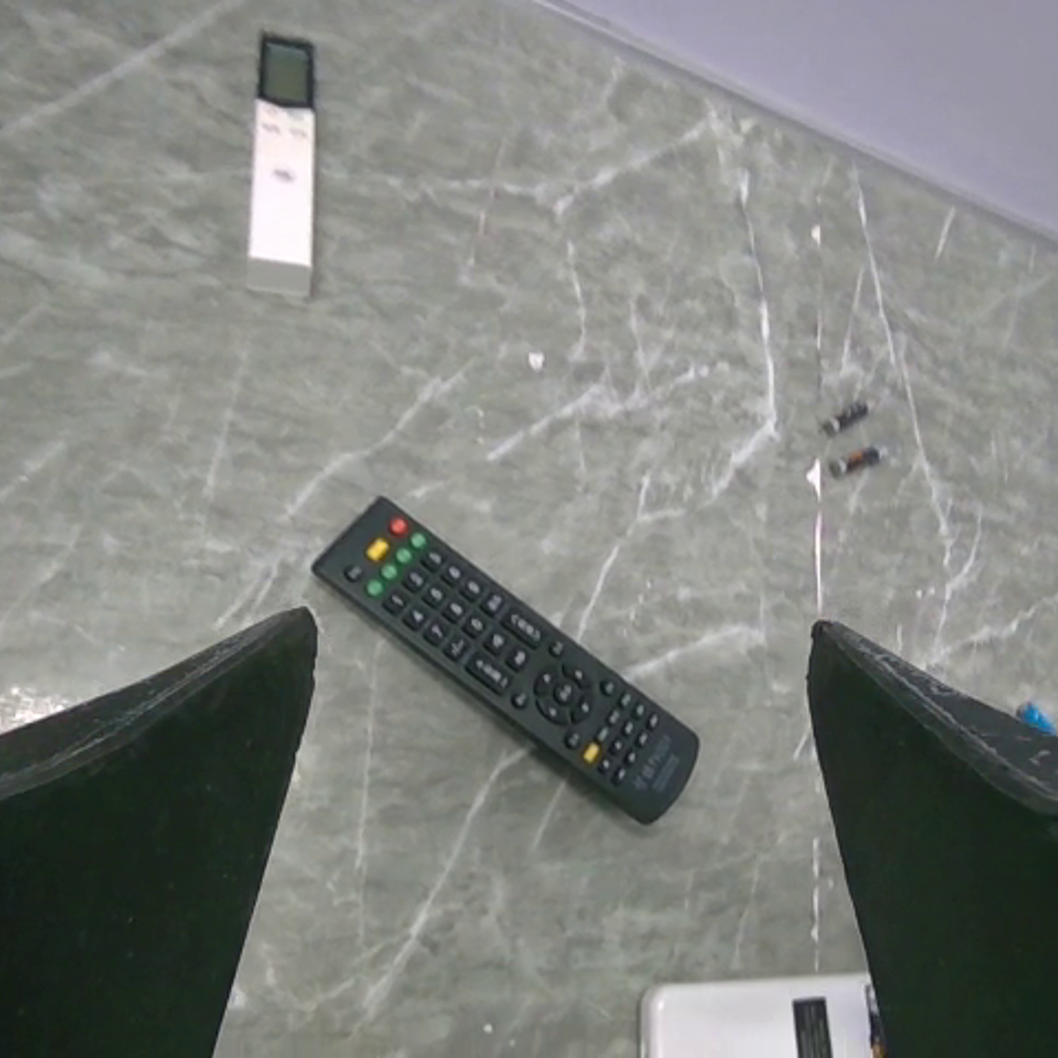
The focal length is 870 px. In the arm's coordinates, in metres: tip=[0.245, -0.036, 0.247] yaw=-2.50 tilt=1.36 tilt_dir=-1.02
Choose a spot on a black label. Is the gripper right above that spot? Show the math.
Black label: at (810, 1012)
Spot straight below the gripper: (356, 817)
Offset right in the picture ≈ 0.197 m
Offset up in the picture ≈ -0.069 m
Picture right, in the arm's axes = (cos(yaw), sin(yaw)) = (cos(-2.50), sin(-2.50)) = (-0.801, -0.598)
Picture up, in the arm's axes = (-sin(yaw), cos(yaw)) = (0.598, -0.801)
Move = offset right × picture right + offset up × picture up = 0.197 × (-0.801, -0.598) + (-0.069) × (0.598, -0.801) = (-0.199, -0.063) m
New position = tip + move = (0.245, -0.036) + (-0.199, -0.063) = (0.046, -0.099) m
Distance to move = √((-0.199)² + (-0.063)²) = 0.209 m
Lined up (within 0.02 m)? 0.209 ≥ 0.02, so no
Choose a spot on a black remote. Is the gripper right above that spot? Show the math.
Black remote: at (389, 563)
Spot straight below the gripper: (356, 817)
Offset right in the picture ≈ -0.002 m
Offset up in the picture ≈ 0.104 m
Picture right, in the arm's axes = (cos(yaw), sin(yaw)) = (cos(-2.50), sin(-2.50)) = (-0.801, -0.598)
Picture up, in the arm's axes = (-sin(yaw), cos(yaw)) = (0.598, -0.801)
Move = offset right × picture right + offset up × picture up = -0.002 × (-0.801, -0.598) + 0.104 × (0.598, -0.801) = (0.064, -0.082) m
New position = tip + move = (0.245, -0.036) + (0.064, -0.082) = (0.309, -0.118) m
Distance to move = √(0.064² + (-0.082)²) = 0.104 m
Lined up (within 0.02 m)? 0.104 ≥ 0.02, so no
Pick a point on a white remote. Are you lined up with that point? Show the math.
White remote: at (281, 199)
Spot straight below the gripper: (356, 817)
Offset right in the picture ≈ -0.079 m
Offset up in the picture ≈ 0.280 m
Picture right, in the arm's axes = (cos(yaw), sin(yaw)) = (cos(-2.50), sin(-2.50)) = (-0.801, -0.598)
Picture up, in the arm's axes = (-sin(yaw), cos(yaw)) = (0.598, -0.801)
Move = offset right × picture right + offset up × picture up = -0.079 × (-0.801, -0.598) + 0.280 × (0.598, -0.801) = (0.231, -0.177) m
New position = tip + move = (0.245, -0.036) + (0.231, -0.177) = (0.476, -0.213) m
Distance to move = √(0.231² + (-0.177)²) = 0.291 m
Lined up (within 0.02 m)? 0.291 ≥ 0.02, so no
